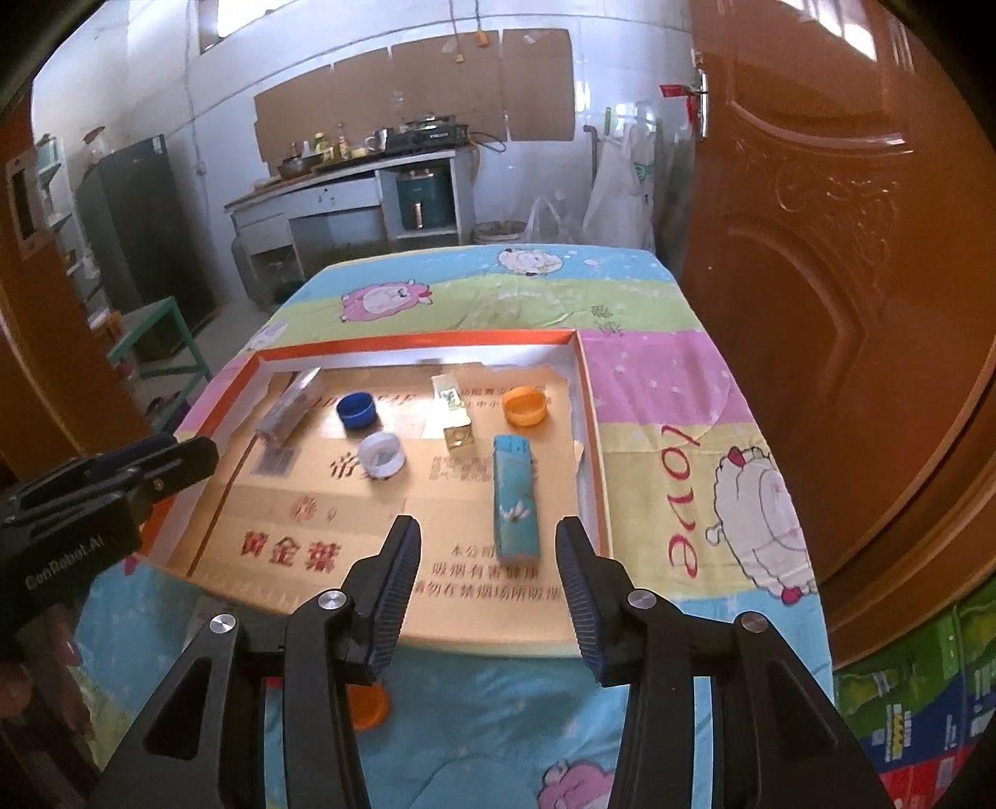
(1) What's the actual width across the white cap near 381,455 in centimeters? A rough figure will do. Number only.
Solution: 3
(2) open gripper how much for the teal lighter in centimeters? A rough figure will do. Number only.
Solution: 2
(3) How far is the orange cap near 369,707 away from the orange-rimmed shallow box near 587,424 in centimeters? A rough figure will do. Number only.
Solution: 20
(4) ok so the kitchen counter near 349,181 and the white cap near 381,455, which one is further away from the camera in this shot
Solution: kitchen counter
